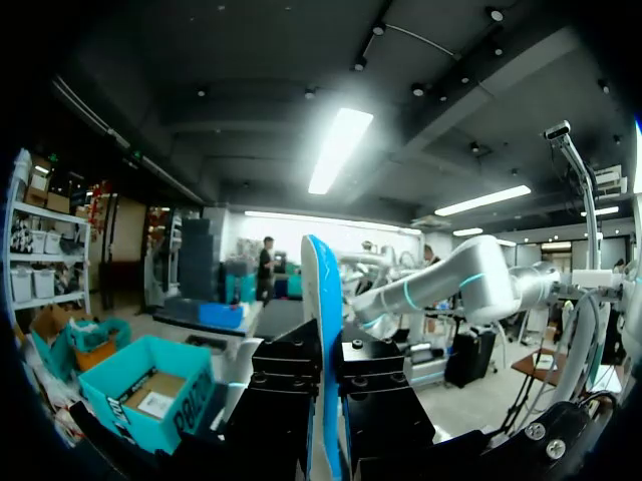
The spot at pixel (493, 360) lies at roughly 72in from the camera.
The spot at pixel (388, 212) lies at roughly 203in from the camera.
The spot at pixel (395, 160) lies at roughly 108in from the camera.
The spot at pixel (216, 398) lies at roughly 19in from the camera.
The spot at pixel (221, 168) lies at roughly 152in from the camera.
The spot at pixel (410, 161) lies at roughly 121in from the camera.
